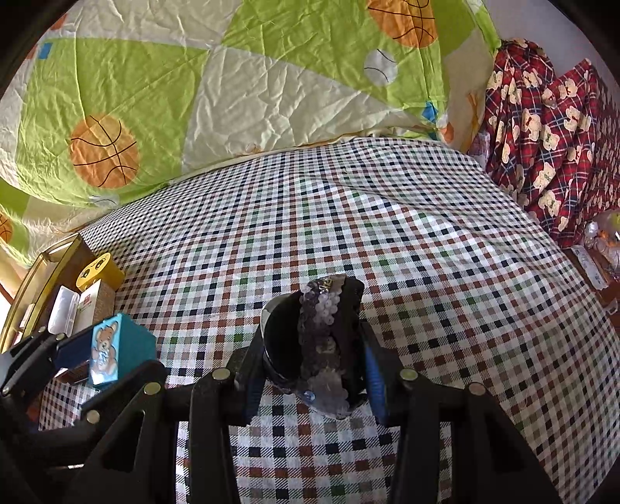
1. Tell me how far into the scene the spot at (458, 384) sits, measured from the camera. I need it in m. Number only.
0.105
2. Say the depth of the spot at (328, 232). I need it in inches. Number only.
8.3
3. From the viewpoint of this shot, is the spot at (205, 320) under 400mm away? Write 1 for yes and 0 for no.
1
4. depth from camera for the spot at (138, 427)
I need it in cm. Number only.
4.7
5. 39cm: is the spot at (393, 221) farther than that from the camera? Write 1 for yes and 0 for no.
0
